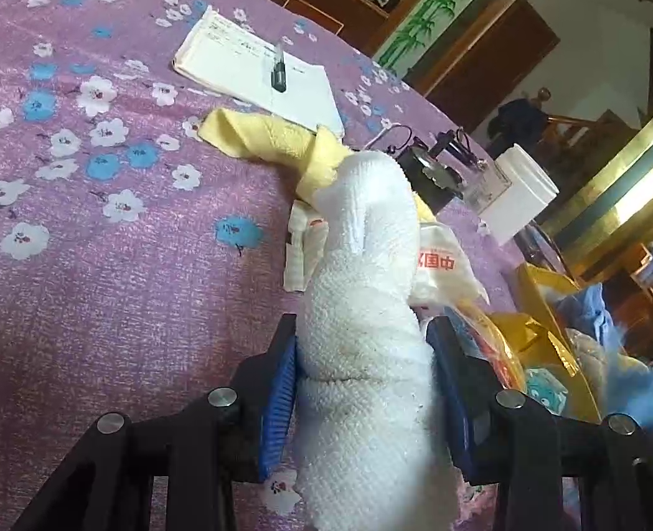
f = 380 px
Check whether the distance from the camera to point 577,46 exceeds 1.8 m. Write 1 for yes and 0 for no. 1
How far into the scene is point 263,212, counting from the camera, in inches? Approx. 9.0 in.
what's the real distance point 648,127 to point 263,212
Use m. Approx. 2.569 m.
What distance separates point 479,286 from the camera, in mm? Approx. 220 mm.
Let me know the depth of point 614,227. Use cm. Approx. 176.6 cm.
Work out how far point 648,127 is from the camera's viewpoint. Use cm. Approx. 162.7 cm.
